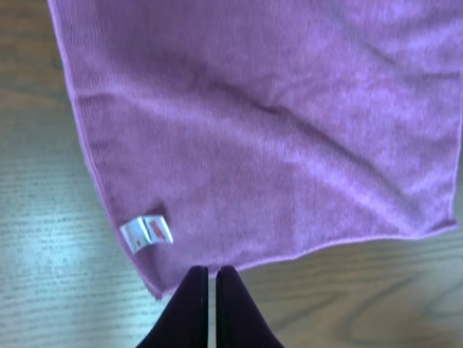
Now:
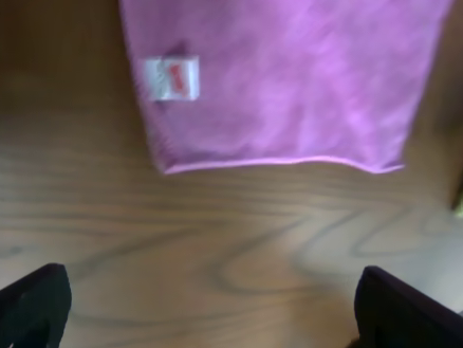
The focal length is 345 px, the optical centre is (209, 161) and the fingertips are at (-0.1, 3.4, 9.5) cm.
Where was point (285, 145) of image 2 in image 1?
[284, 243]
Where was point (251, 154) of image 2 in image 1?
[249, 259]
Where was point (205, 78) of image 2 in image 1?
[185, 217]
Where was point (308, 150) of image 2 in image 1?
[313, 241]
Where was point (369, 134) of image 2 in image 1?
[392, 207]
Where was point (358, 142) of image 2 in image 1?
[380, 217]
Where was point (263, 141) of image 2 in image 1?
[260, 244]
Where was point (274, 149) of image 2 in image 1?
[274, 249]
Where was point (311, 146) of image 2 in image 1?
[316, 236]
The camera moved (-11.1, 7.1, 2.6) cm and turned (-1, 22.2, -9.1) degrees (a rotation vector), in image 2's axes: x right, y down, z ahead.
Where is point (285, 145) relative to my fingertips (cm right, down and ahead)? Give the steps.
Match in image 1: (284, 243)
Lens distortion: small
Corrected for the turn = (284, 243) rotated by (1, -22.2, 9.1) degrees = (136, 237)
Shift in x = 136 − 285 = -149 px
Pixels from centre = 136 − 209 = -73 px
Depth = (focal length × move right − pixels from centre × move ahead) / shift = (345 × (-11.1) − (-73) × 2.6) / (-149) = (-3829.5 − (-189.8)) / (-149) = -3639.7 / (-149) = 24.4 cm
Right of the camera = (x − centre x) × depth / focal length = (285 − 209) × 24.4 / 345 = 5.4 cm
Down from the camera = (y − centre y) × depth / focal length = (145 − 161) × 24.4 / 345 = -1.1 cm
From the fingertips = (right, down, depth) − fingertips = (5.4, -1.1, 24.4) − (-0.1, 3.4, 9.5) = (5.5, -4.5, 14.9) cm
Between the fingers? no
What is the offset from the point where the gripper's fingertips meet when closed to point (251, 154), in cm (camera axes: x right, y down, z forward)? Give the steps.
Match in image 1: (249, 259)
Lens distortion: small
Corrected for the turn = (249, 259) rotated by (1, -22.2, 9.1) degrees = (97, 251)
Shift in x = 97 − 251 = -154 px
Pixels from centre = 97 − 209 = -112 px
Depth = (focal length × move right − pixels from centre × move ahead) / shift = (345 × (-11.1) − (-112) × 2.6) / (-154) = (-3829.5 − (-291.2)) / (-154) = -3538.3 / (-154) = 23.0 cm
Right of the camera = (x − centre x) × depth / focal length = (251 − 209) × 23.0 / 345 = 2.8 cm
Down from the camera = (y − centre y) × depth / focal length = (154 − 161) × 23.0 / 345 = -0.5 cm
From the fingertips = (right, down, depth) − fingertips = (2.8, -0.5, 23.0) − (-0.1, 3.4, 9.5) = (2.9, -3.9, 13.5) cm
Between the fingers? no
